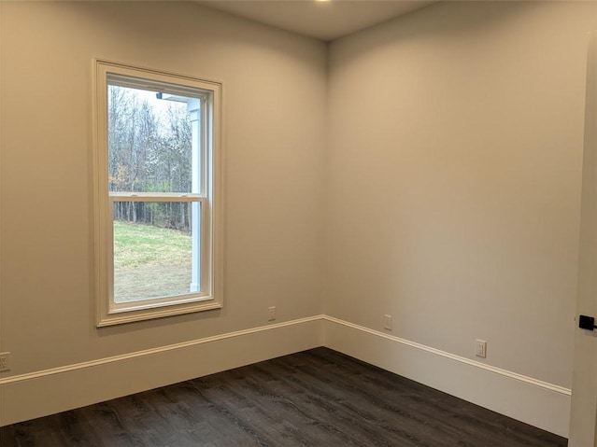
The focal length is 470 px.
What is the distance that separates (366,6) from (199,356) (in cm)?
291

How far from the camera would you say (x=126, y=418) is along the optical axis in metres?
2.89

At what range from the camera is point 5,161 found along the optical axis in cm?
272

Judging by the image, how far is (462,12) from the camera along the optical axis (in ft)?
10.5

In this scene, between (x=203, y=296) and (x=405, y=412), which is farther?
(x=203, y=296)

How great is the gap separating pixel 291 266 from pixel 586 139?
2571 mm

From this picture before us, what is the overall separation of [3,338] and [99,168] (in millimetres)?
1169

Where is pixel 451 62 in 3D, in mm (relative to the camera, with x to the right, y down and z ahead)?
(1080, -1133, 3286)

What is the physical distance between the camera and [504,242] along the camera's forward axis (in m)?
3.01

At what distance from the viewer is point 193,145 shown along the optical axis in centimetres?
360

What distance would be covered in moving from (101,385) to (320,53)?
322 cm

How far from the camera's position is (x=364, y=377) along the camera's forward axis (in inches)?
143

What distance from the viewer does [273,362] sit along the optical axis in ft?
12.8

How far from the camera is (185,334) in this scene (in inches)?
138

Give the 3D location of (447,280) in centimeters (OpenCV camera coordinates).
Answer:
(107, 41, 335)

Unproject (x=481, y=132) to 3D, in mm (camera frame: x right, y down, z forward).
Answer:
(1226, -613, 3120)

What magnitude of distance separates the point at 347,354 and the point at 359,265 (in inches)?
31.7

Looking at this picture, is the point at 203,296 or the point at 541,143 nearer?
the point at 541,143

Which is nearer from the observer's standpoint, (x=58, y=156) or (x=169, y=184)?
(x=58, y=156)

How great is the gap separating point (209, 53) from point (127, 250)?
5.20ft

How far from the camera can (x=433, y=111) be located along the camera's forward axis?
3.42 m
